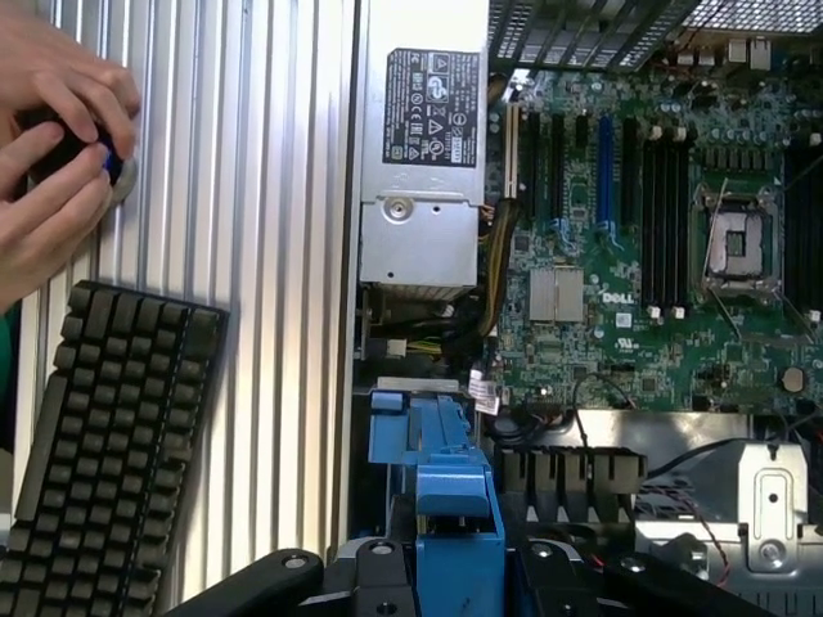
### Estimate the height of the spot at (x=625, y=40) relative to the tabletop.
4.1 cm

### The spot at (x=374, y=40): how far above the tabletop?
15.9 cm

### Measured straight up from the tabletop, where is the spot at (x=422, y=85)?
15.7 cm

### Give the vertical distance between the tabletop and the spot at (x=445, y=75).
15.6 cm

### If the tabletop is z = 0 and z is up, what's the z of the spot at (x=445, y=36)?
15.4 cm

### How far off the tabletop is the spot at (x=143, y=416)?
4.4 cm

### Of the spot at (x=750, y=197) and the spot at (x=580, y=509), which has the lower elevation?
the spot at (x=750, y=197)

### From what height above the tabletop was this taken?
42.5 cm

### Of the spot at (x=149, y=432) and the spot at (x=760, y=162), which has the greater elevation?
the spot at (x=149, y=432)

